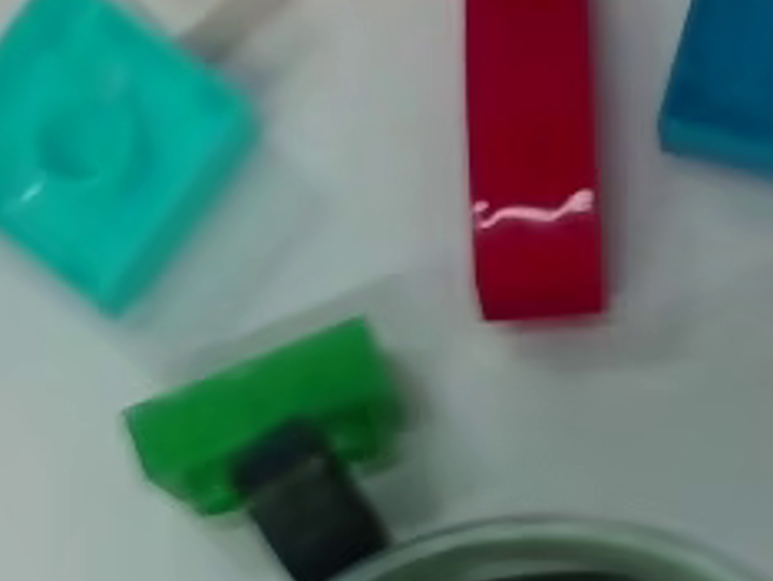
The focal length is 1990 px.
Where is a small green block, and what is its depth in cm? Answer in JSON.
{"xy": [331, 381], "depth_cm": 23.4}
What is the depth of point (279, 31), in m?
0.258
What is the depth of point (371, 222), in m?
0.252
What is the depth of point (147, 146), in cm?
24.9
